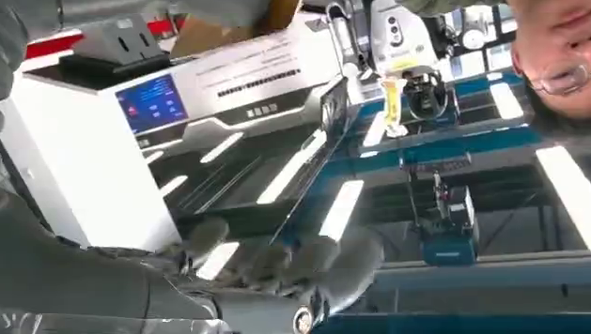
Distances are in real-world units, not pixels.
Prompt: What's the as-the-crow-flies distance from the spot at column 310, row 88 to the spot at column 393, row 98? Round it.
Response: Around 6.5 m

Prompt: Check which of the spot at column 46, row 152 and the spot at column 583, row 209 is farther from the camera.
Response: The spot at column 46, row 152

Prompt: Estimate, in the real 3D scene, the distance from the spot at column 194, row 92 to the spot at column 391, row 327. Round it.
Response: Around 7.9 m

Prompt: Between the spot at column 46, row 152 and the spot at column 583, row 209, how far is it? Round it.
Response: Around 3.8 m

